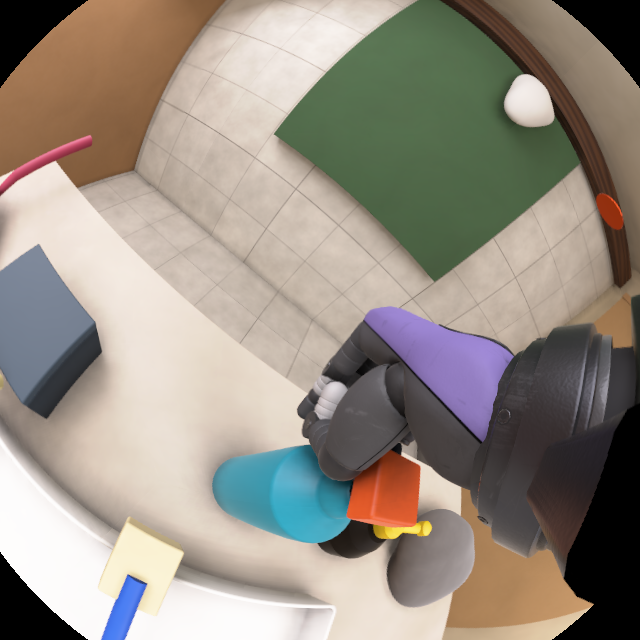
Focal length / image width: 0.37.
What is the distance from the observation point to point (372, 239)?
118.5 cm

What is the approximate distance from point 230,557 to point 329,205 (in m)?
1.296

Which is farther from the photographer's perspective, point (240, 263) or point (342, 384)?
point (240, 263)

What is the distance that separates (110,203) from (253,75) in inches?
43.84

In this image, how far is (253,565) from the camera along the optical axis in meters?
0.145

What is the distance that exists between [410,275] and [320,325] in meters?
0.687

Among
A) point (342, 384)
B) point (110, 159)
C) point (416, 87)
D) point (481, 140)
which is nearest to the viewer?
point (342, 384)

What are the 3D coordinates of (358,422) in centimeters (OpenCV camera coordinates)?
(1.4, 3.7, 7.9)

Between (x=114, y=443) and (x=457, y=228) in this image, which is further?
(x=457, y=228)

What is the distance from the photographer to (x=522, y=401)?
3.5 cm

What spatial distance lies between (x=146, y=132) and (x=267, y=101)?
979 millimetres

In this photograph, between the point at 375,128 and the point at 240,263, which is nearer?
the point at 375,128

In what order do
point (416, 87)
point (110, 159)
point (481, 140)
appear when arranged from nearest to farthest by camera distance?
point (416, 87), point (481, 140), point (110, 159)

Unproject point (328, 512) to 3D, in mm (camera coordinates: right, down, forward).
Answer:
(5, 103, 99)

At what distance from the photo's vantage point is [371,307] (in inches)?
56.56

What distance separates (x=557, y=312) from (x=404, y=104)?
5.169 ft

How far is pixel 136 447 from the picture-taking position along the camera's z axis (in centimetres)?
15.4

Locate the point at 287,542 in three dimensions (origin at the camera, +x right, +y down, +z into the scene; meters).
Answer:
(-0.037, 0.251, 0.183)

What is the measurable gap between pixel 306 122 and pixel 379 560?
141.8 centimetres

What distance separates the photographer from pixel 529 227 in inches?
33.90

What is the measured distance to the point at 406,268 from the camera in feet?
4.034

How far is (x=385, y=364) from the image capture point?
3.47 inches

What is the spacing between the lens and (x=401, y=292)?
132.4cm
